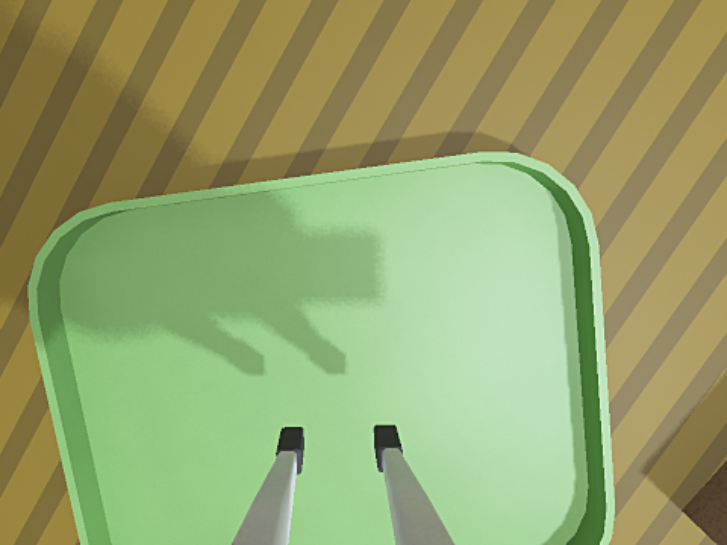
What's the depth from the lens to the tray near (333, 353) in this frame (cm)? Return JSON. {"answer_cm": 19.4}
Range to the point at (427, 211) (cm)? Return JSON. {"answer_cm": 18.8}
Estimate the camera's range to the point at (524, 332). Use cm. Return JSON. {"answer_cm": 19.5}
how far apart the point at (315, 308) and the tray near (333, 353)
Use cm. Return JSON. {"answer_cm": 1.8}
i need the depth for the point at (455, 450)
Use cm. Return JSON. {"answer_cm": 20.1}
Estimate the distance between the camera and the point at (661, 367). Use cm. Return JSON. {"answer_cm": 20.2}
